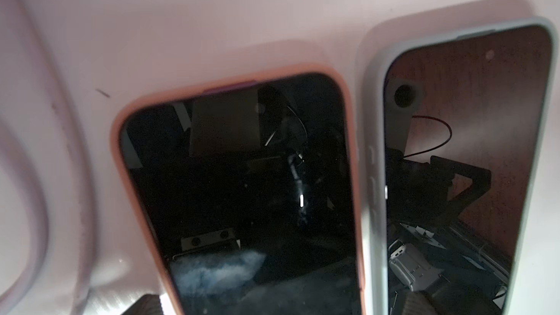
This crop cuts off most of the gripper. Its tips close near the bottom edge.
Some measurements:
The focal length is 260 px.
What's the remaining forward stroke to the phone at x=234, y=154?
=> 17 mm more.
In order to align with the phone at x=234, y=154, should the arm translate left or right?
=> My answer: left.
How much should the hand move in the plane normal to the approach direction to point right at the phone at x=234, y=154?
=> You'd move 17 mm left and 49 mm up.
